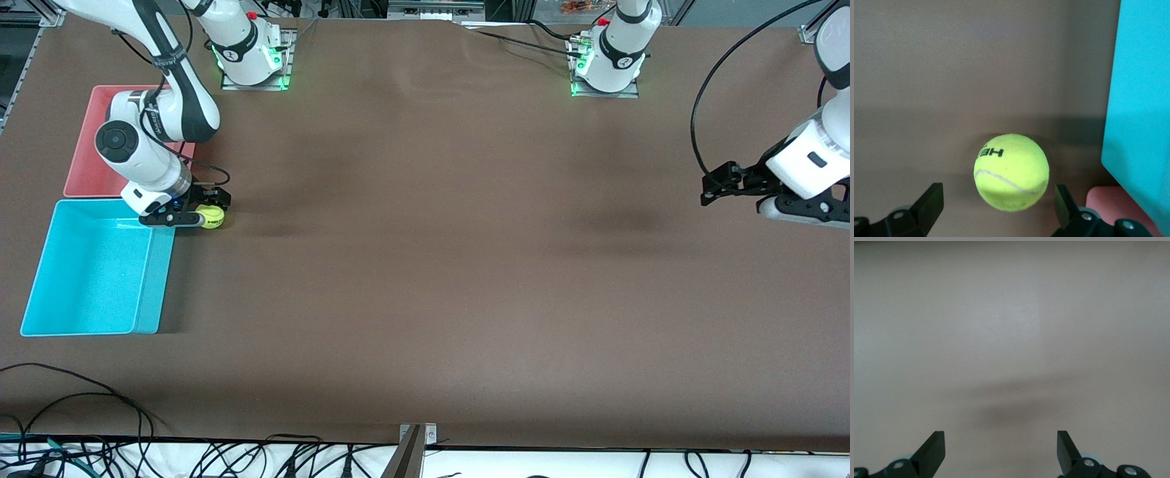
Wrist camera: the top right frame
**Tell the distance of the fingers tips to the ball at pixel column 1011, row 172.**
It's 0.030 m.

